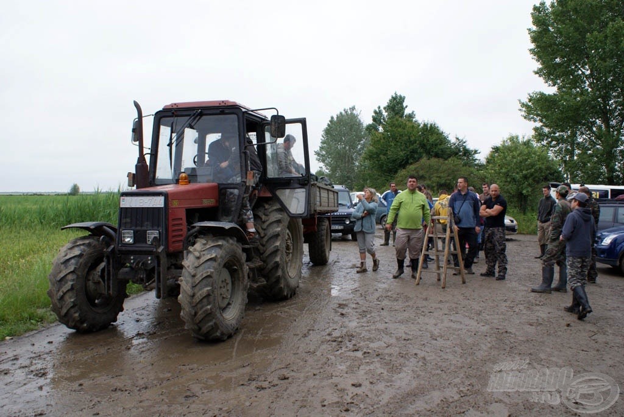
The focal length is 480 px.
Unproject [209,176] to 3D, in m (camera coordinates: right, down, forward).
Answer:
(-1.40, -0.44, 6.61)

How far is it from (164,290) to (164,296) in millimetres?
60

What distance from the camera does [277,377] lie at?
4395 mm

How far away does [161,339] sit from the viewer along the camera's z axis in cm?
557

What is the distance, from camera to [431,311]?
22.7 feet

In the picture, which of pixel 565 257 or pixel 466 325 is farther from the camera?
pixel 565 257

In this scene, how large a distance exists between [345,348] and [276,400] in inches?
57.6

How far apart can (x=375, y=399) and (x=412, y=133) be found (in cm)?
3571

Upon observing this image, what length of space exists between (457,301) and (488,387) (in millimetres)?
3503

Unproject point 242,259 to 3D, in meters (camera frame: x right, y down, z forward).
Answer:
(-0.84, 0.62, 5.79)

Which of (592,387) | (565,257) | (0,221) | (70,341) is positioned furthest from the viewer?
(0,221)

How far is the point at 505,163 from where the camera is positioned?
26.5 metres

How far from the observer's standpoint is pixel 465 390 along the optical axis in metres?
4.10

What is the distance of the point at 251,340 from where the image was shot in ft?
18.0

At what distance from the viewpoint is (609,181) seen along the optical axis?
2488 cm

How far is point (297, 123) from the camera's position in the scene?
7.86 metres

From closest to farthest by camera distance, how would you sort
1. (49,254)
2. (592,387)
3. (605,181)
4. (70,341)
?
(592,387), (70,341), (49,254), (605,181)

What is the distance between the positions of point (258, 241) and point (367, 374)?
3.04m

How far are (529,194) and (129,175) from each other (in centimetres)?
2319

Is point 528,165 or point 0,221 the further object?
point 528,165

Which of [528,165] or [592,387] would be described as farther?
[528,165]

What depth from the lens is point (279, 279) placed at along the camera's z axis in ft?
23.4

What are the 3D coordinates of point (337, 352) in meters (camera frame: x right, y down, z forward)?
(0.27, 1.52, 5.09)
